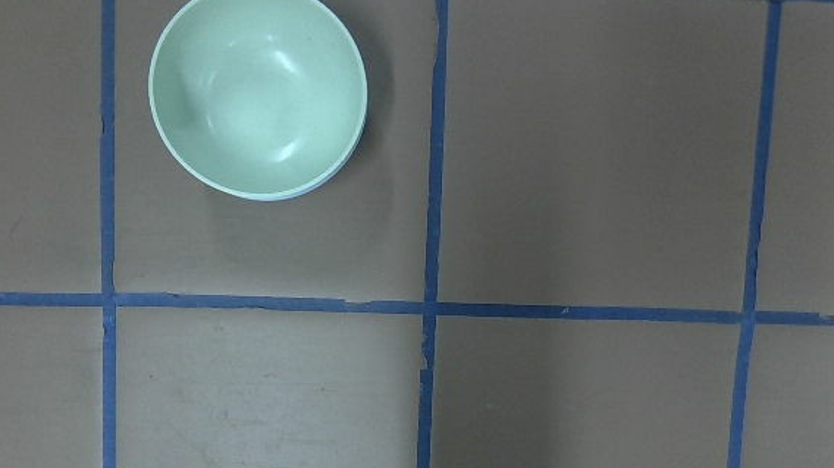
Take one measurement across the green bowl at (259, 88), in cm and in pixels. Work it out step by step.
Real span ≈ 14.0 cm
Edge pixels: (149, 90), (366, 90)
Apparent span = 366 - 149 = 217 px
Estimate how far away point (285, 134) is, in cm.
49.2
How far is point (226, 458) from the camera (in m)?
0.523
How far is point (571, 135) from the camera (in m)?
0.503
